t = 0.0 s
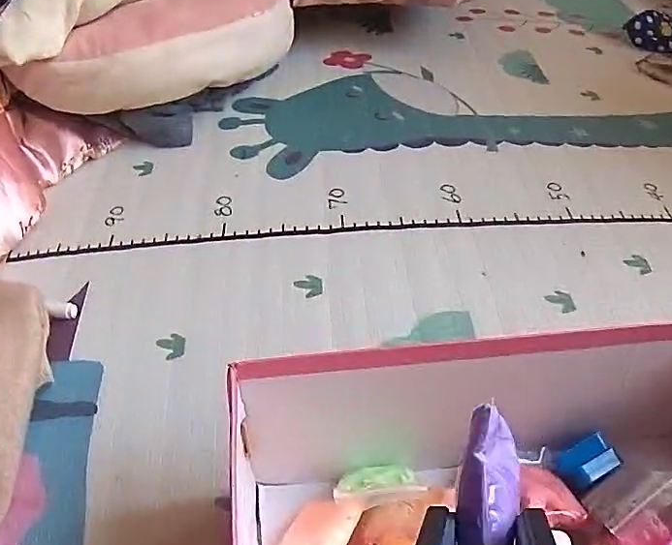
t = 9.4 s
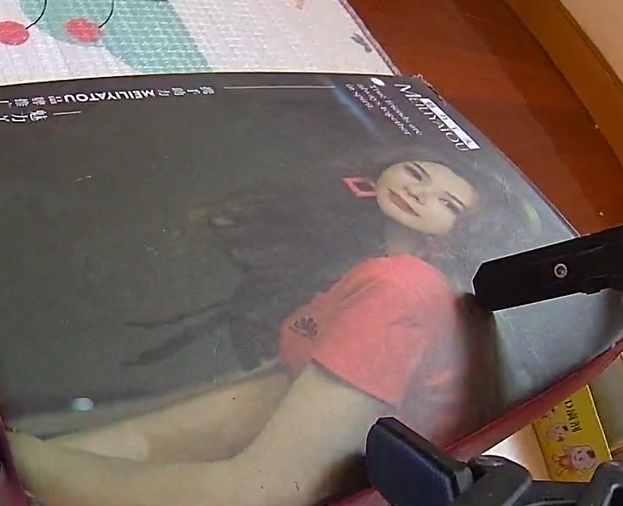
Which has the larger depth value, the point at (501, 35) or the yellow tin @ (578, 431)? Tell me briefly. The point at (501, 35), I'd say.
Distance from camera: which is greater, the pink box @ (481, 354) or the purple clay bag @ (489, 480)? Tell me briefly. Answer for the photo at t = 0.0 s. The pink box is the more distant one.
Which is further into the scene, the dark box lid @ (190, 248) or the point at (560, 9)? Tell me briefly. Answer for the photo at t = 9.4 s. The point at (560, 9) lies farther out.
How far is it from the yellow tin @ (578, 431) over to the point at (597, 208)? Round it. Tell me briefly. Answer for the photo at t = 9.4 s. Roughly 52cm.
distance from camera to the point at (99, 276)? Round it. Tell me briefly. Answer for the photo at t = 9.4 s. Approximately 15cm.
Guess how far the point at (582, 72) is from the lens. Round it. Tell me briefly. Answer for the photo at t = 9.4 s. Somewhere near 108cm.
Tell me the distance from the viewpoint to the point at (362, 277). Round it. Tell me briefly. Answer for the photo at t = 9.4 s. Its depth is about 19cm.
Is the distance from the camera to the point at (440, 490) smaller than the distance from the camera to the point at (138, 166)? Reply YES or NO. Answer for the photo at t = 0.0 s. YES
